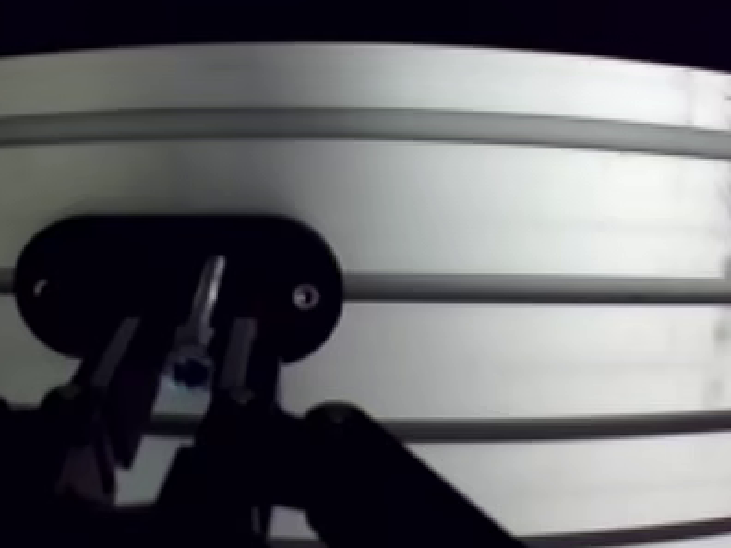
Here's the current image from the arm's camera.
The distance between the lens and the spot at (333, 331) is 0.222 m.
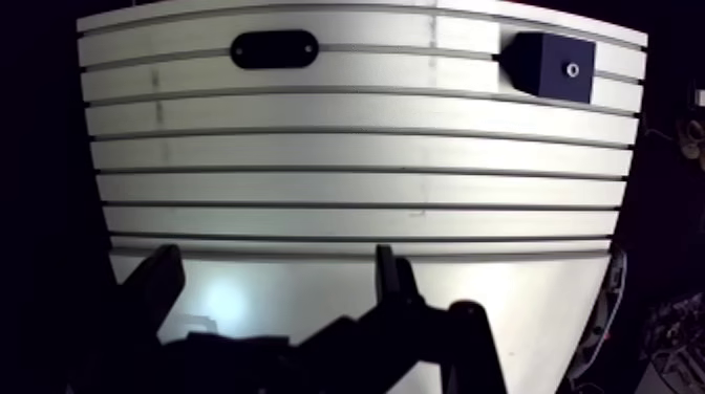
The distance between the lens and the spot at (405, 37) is 0.438 m.
